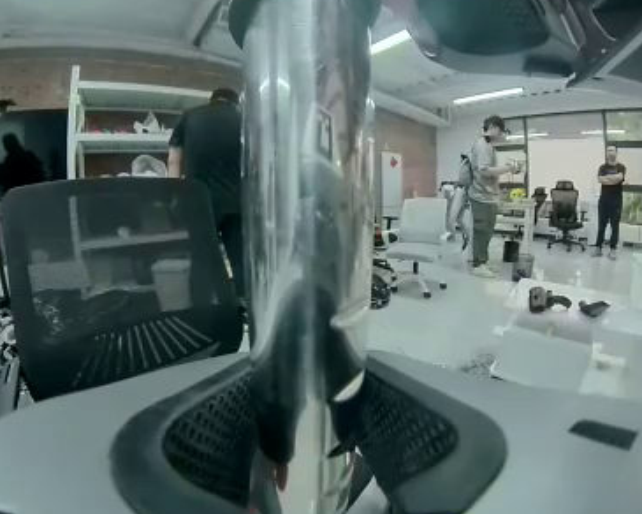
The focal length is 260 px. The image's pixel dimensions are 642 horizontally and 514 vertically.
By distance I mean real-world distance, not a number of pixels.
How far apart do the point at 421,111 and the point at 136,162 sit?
5.15m

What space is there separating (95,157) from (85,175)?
0.690 ft

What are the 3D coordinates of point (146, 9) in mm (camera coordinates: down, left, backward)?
(-2555, 1820, -1763)

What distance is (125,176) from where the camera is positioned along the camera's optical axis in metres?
0.55

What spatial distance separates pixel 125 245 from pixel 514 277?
400.1 centimetres

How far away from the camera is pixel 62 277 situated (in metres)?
0.42

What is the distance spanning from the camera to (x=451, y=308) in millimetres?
2356

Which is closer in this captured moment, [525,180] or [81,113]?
[81,113]

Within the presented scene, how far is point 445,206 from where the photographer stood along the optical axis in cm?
263.9

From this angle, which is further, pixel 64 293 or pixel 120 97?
pixel 120 97

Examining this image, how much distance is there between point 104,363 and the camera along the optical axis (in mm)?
461

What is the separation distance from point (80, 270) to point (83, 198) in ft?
0.56

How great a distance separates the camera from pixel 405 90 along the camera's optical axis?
4.60m

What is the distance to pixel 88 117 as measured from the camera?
192.9 cm

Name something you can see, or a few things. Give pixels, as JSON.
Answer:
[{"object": "vacuum wand", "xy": [306, 199]}]

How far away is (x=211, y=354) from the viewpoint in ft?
2.15

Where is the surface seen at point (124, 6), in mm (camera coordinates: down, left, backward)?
(-2511, 2004, -1600)

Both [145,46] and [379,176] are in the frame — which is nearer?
[145,46]
